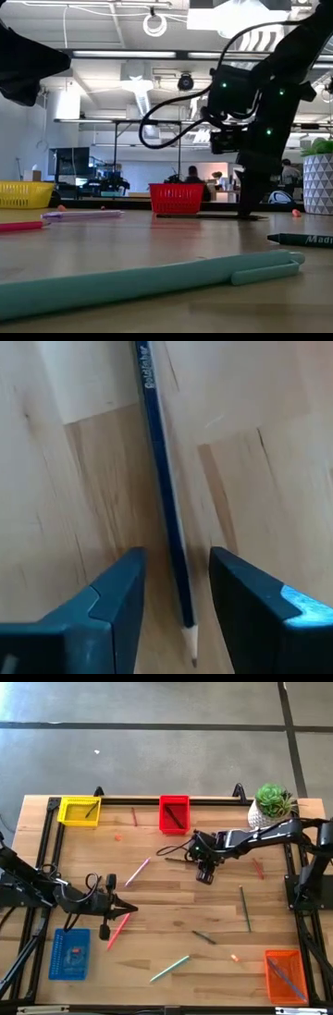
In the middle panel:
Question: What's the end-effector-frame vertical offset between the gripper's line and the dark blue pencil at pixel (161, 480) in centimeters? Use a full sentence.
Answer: In the end effector frame, the vertical misalignment between the approach axis and the dark blue pencil at pixel (161, 480) is 2.7 cm up.

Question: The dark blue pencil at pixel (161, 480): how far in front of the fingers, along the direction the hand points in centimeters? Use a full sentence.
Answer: To be level with the dark blue pencil at pixel (161, 480), the gripper must still advance 0.8 cm.

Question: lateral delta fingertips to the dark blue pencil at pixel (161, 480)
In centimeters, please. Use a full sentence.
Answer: For the fingers to line up with the dark blue pencil at pixel (161, 480), the hand should shift 0.7 cm left.

